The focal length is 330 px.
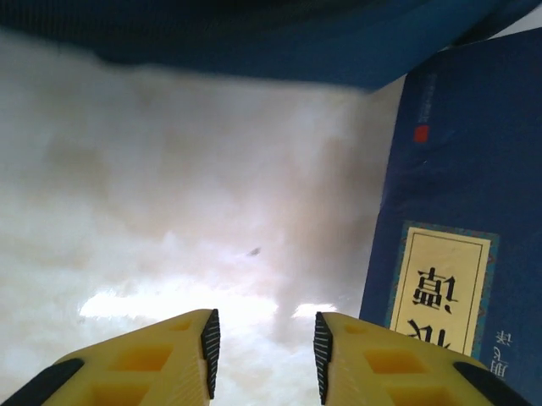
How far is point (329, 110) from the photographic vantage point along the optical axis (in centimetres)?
17.8

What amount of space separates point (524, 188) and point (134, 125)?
15.9 centimetres

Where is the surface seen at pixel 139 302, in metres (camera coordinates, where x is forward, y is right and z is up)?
(0.166, -0.063, -0.048)

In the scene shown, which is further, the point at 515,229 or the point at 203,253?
the point at 203,253

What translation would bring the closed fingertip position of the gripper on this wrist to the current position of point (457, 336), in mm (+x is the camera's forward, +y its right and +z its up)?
(30, 72, -15)

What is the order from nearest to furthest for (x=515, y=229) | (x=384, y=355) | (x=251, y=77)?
(x=384, y=355) → (x=515, y=229) → (x=251, y=77)

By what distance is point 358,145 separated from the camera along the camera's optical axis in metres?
0.187

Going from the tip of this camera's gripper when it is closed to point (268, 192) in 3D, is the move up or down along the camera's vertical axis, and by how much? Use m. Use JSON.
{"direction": "up", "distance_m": 0.041}

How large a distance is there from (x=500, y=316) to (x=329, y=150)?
0.107 meters

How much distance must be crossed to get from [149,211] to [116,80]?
61mm

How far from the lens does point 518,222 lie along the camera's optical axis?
116mm

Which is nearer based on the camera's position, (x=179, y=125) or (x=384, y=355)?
(x=384, y=355)

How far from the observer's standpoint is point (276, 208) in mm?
178

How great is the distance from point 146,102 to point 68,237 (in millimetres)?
71

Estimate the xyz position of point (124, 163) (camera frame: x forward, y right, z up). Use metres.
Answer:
(0.153, -0.065, 0.019)

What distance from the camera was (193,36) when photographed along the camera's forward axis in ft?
0.478

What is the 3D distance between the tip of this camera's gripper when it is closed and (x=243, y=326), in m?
0.097

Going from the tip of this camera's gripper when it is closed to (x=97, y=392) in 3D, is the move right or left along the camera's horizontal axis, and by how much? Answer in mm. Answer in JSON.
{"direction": "left", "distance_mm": 31}

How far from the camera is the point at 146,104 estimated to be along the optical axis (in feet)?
0.499

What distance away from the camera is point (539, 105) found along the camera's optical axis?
0.117m

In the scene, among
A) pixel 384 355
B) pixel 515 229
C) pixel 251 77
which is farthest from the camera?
pixel 251 77

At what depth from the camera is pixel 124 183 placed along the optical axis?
0.507 feet

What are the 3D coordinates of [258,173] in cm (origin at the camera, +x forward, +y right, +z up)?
(17.2, -0.3, 1.7)

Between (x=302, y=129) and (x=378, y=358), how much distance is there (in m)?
0.127

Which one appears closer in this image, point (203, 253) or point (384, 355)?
point (384, 355)

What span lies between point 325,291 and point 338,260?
0.020m

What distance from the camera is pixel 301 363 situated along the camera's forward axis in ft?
0.652
